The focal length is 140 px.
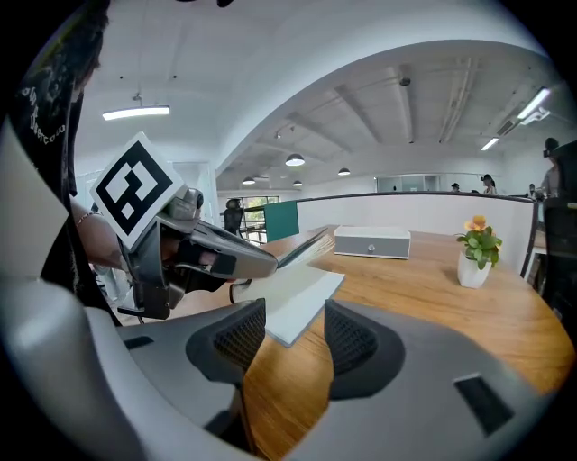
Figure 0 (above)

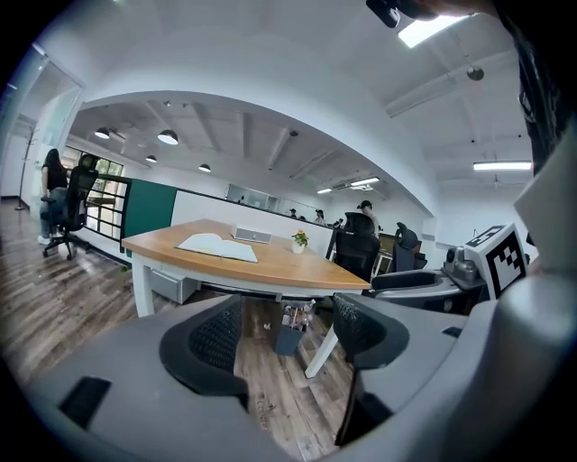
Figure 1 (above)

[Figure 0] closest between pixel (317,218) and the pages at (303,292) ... The pages at (303,292)
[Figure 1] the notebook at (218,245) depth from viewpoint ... 21.4 in
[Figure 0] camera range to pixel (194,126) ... 97.3 in
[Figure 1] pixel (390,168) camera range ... 78.5 in
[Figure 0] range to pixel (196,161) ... 108.4 in
